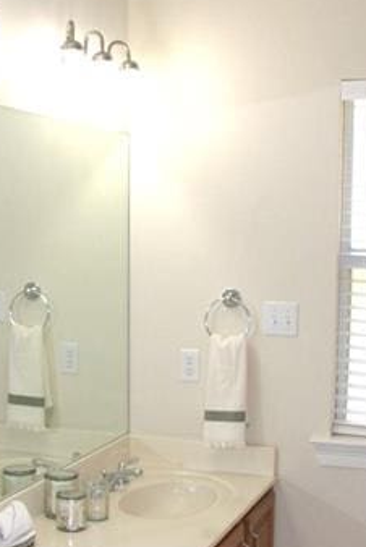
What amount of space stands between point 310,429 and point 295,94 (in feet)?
3.63

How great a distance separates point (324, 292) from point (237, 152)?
55cm

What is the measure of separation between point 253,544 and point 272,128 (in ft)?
4.44

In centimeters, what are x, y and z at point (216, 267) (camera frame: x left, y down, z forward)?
(-11, -2, 336)

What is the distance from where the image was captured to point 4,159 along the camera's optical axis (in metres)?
2.71

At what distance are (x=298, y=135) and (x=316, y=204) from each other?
0.77 feet

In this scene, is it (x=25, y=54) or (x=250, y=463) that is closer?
(x=25, y=54)

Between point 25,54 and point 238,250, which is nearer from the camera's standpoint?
point 25,54

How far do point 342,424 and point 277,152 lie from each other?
0.94m

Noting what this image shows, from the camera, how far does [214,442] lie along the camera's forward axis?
3235 millimetres

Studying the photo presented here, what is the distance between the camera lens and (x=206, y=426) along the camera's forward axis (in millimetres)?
3260

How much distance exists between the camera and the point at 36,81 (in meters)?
2.89

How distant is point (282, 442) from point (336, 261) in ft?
2.10

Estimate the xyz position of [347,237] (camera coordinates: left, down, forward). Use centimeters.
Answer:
(-54, -12, 327)

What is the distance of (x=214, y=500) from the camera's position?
3.11 metres

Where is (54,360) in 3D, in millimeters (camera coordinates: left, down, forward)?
(385, 260, 2934)

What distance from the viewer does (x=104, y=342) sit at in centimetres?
330

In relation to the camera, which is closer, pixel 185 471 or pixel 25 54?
pixel 25 54

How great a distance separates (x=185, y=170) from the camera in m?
3.39

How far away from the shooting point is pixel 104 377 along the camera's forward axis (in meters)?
3.29

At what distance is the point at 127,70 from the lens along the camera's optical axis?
328 centimetres
